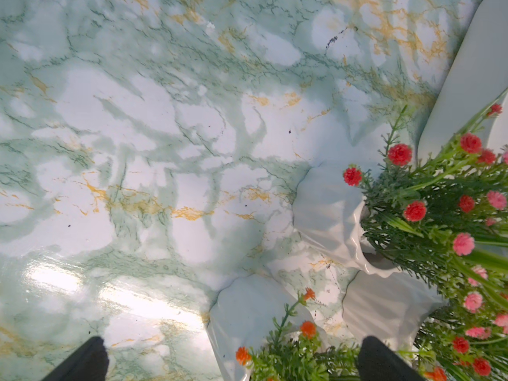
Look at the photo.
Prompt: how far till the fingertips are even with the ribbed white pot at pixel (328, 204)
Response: 13.4 cm

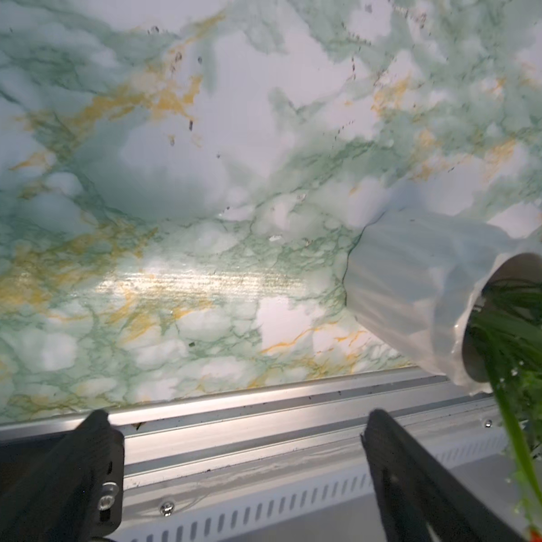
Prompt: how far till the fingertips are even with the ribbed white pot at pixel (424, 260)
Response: 8.8 cm

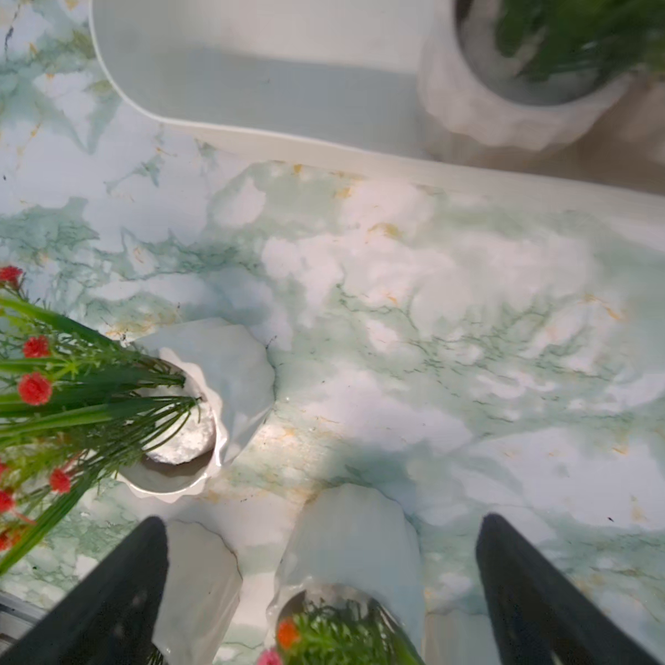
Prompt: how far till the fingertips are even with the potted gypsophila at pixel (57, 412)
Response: 5.9 cm

